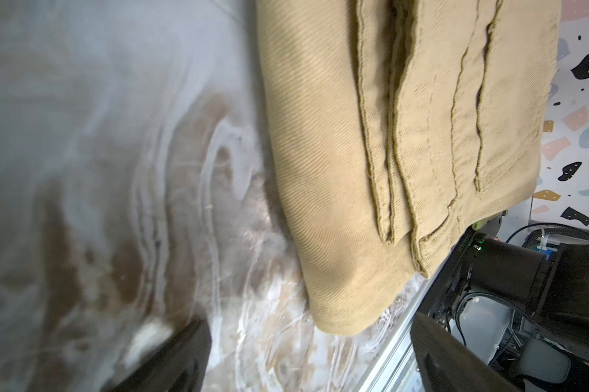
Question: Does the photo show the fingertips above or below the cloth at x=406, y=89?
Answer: below

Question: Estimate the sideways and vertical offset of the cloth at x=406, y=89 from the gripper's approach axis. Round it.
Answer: right 0.04 meters and up 0.08 meters

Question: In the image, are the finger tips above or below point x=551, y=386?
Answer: above

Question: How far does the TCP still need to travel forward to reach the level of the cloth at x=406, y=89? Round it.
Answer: approximately 0.05 meters

